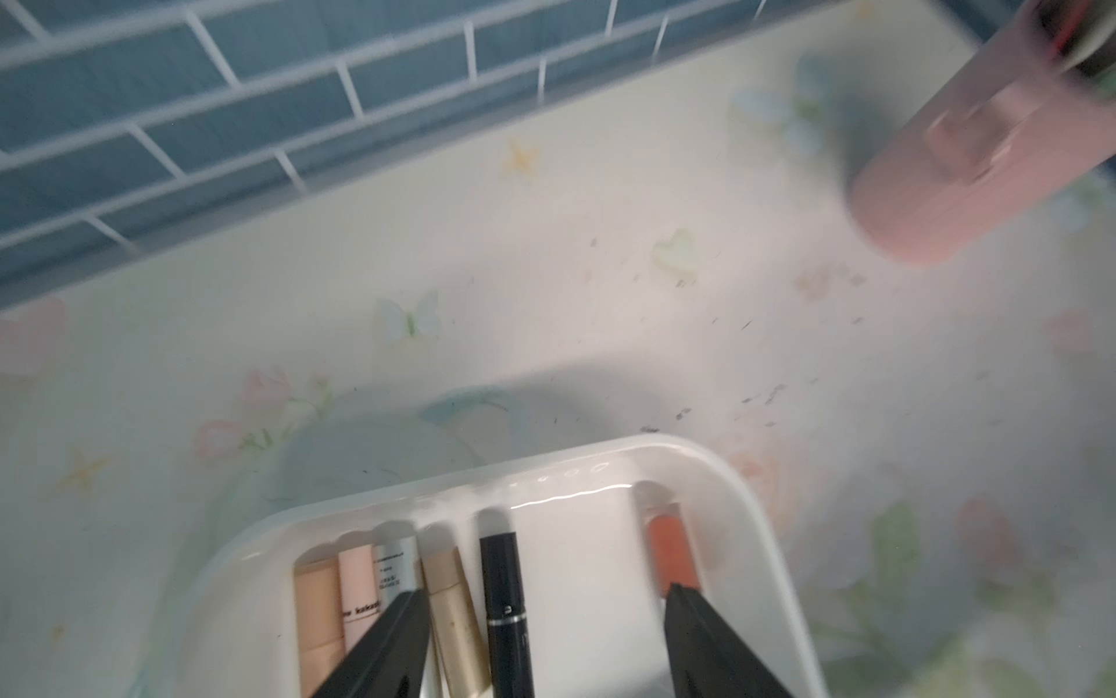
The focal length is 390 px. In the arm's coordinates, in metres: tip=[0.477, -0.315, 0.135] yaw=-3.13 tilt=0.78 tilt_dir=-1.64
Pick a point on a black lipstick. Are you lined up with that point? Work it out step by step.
Black lipstick: pixel (504, 598)
Where the gripper would land, going straight down: (527, 546)
Gap right in the image ~ -0.011 m
Gap up in the image ~ -0.021 m
Image right, in the arm's axes = (cos(yaw), sin(yaw)) = (cos(-3.13), sin(-3.13)) = (-1.000, -0.012)
Image up, in the arm's axes = (-sin(yaw), cos(yaw)) = (0.012, -1.000)
Move = gap right * image right + gap up * image up = -0.011 * (-1.000, -0.012) + (-0.021) * (0.012, -1.000) = (0.011, 0.021) m
Target = tip + move = (0.477, -0.315) + (0.011, 0.021) = (0.488, -0.294) m
Distance to move = sqrt(0.011**2 + 0.021**2) = 0.024 m
Lined up (within 0.02 m)? 0.024 >= 0.02, so no
